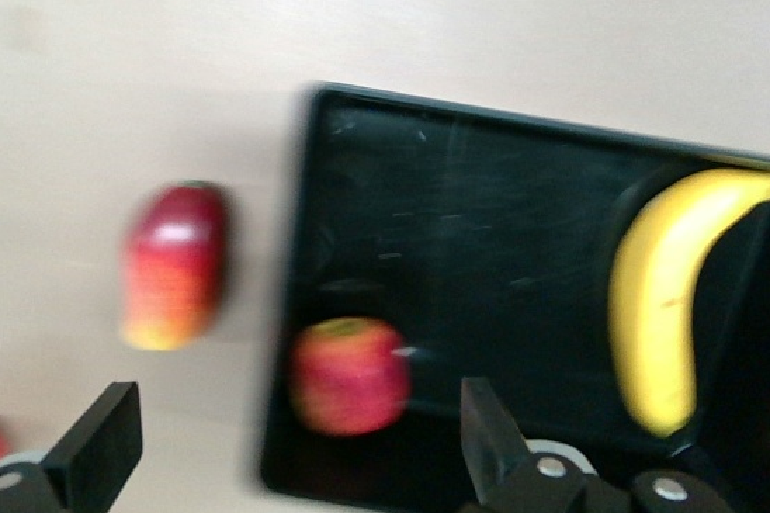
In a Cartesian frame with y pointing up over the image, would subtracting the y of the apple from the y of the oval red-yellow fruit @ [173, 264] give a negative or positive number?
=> Positive.
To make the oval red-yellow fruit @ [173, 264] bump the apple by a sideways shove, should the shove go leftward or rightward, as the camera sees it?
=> Rightward.
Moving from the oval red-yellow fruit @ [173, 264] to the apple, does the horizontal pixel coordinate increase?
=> Yes.
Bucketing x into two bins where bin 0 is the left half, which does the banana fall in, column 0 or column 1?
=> Column 1.
